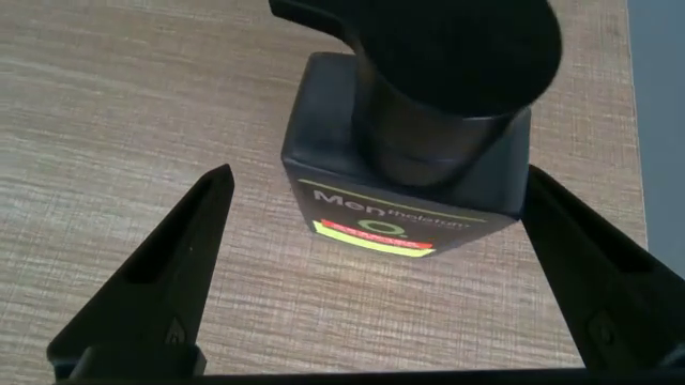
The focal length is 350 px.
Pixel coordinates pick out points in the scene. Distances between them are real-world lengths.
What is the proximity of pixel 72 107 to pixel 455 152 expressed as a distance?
21.1cm

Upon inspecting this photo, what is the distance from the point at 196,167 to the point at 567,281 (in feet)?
0.55

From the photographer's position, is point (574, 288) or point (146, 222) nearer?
point (574, 288)

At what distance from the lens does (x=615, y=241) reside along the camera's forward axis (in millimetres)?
79

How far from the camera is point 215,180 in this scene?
0.10 meters

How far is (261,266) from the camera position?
0.551 ft

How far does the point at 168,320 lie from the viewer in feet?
0.23

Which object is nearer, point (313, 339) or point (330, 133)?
point (330, 133)

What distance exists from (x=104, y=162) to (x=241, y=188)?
0.07 m

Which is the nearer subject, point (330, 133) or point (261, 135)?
point (330, 133)

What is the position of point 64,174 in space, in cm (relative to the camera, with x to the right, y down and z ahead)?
(-14.1, -0.7, 17.6)

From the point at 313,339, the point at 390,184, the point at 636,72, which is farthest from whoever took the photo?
the point at 636,72

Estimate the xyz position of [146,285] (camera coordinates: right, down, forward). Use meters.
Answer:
(-0.040, 0.020, 0.072)

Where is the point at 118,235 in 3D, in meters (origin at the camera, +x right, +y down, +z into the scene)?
(-0.108, 0.023, 0.169)

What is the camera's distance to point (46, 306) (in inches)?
6.26

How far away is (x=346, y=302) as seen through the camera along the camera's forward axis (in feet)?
0.54

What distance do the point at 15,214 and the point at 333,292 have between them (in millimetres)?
162

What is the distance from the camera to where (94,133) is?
18.3 cm

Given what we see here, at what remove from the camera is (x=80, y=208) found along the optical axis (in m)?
0.17

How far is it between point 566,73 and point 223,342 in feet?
0.81

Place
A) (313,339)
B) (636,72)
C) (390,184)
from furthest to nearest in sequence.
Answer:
(636,72) > (313,339) > (390,184)

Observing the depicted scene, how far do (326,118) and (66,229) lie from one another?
0.526ft

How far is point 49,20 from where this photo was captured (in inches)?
7.93
